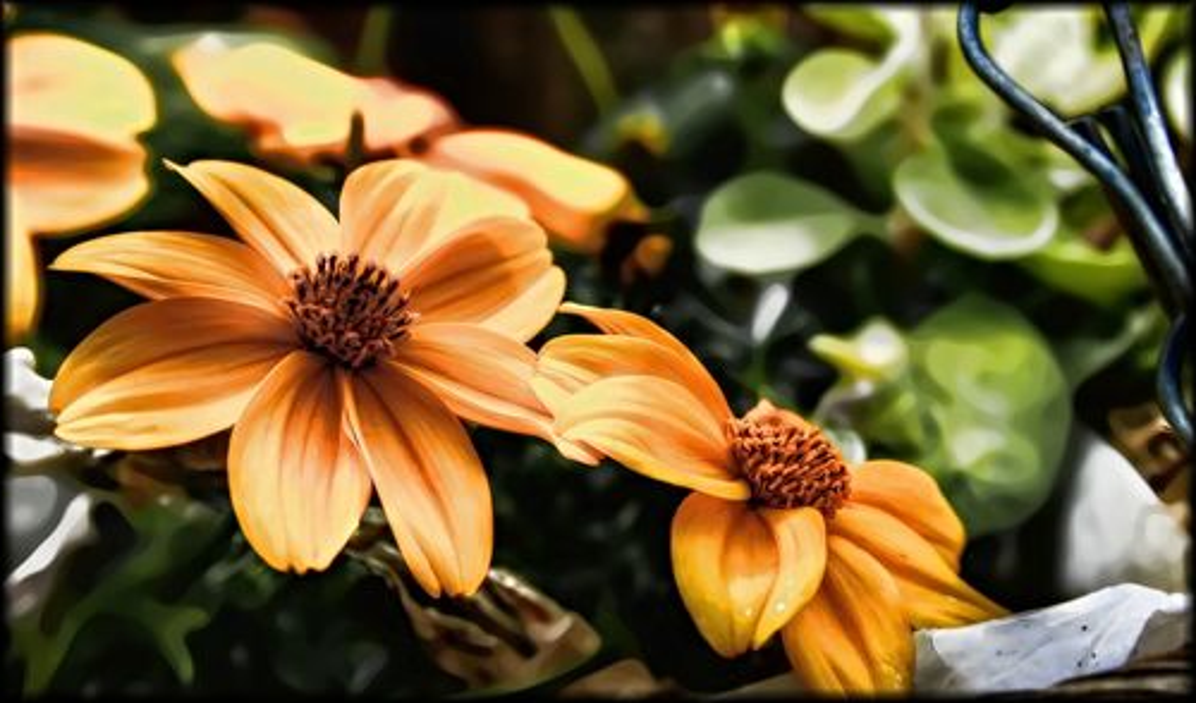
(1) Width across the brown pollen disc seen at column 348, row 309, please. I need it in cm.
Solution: around 1.2 centimetres
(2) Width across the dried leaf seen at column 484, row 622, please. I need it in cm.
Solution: around 1.1 centimetres
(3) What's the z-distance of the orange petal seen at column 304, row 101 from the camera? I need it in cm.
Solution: around 24.6 centimetres
